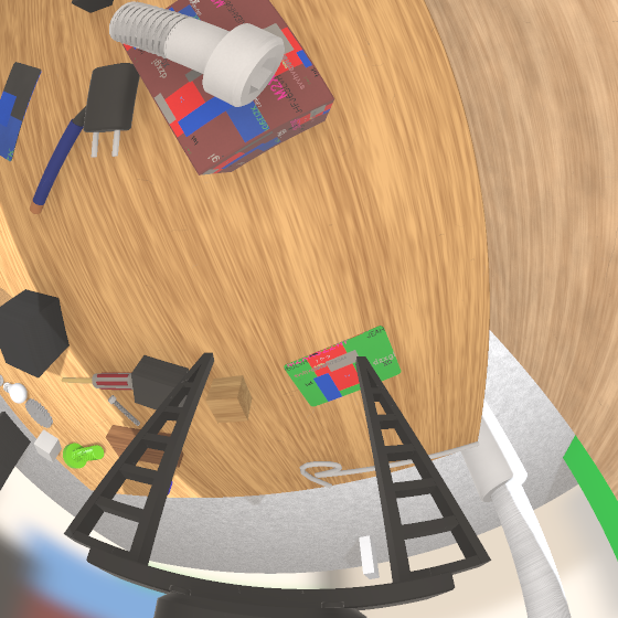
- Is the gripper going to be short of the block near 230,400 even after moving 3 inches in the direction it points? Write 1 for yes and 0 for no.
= 0
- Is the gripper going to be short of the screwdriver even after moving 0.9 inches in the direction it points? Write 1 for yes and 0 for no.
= 1
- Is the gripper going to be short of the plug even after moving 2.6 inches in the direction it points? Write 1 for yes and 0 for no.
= 0
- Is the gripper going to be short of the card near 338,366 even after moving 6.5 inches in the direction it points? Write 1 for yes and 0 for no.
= 0
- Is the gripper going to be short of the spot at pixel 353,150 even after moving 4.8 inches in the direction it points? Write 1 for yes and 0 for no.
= 0
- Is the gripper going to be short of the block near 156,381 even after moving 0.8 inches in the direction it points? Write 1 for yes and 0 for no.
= 1
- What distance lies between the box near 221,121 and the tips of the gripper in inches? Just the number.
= 4.6
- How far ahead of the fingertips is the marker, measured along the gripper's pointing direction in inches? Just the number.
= 2.3
